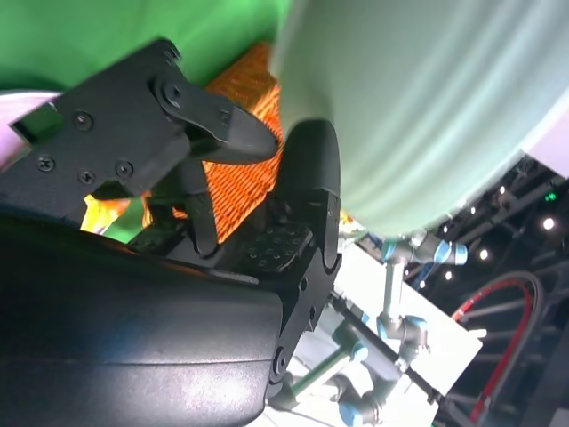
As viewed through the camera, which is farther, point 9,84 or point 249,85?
point 249,85

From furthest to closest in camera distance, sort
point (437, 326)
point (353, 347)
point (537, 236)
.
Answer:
point (537, 236)
point (437, 326)
point (353, 347)

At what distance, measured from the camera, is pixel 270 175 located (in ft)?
1.638

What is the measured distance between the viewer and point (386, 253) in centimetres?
157.8

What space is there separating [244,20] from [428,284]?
5.818 meters

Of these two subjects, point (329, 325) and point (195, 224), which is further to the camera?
point (329, 325)

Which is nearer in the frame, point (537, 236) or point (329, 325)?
point (329, 325)

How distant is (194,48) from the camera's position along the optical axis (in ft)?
1.096

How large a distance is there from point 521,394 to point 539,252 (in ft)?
6.780

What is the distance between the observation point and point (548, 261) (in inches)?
170.17

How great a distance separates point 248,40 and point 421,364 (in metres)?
1.737

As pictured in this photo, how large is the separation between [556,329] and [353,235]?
146.68 inches

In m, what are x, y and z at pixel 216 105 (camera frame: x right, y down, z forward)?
(-0.018, -0.027, 0.085)

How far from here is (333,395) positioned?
150.5 cm

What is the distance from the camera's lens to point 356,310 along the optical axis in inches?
56.22

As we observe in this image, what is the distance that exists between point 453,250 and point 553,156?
5.588ft

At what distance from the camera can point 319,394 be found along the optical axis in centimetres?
147.8

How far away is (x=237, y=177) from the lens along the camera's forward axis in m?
0.483

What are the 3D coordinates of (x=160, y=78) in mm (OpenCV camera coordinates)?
(-28, -29, 74)

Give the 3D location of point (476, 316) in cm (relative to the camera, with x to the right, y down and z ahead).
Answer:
(260.9, 144.5, 477.9)

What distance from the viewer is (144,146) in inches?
2.85

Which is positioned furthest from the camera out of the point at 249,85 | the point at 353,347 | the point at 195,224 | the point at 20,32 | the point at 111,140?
the point at 353,347

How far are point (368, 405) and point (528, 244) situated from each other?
442.1 centimetres
